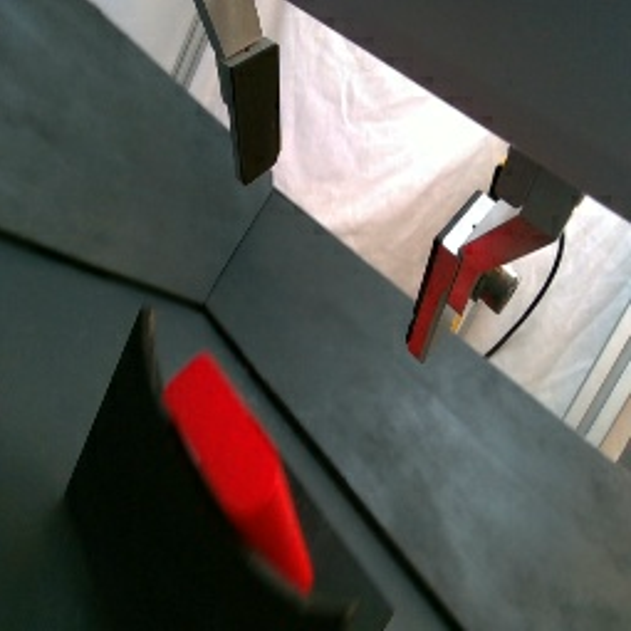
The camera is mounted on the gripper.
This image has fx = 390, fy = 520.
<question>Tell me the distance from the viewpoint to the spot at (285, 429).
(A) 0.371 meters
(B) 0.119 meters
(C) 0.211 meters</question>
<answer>A</answer>
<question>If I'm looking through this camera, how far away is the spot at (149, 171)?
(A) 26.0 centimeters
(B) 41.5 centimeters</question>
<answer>B</answer>
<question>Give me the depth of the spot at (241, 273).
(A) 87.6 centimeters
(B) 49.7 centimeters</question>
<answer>B</answer>
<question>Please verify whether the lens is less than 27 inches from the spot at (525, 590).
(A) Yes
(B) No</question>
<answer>A</answer>
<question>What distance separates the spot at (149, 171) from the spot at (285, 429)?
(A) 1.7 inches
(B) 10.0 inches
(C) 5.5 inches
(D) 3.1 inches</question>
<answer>B</answer>
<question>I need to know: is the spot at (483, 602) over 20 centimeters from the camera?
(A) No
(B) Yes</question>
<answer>B</answer>
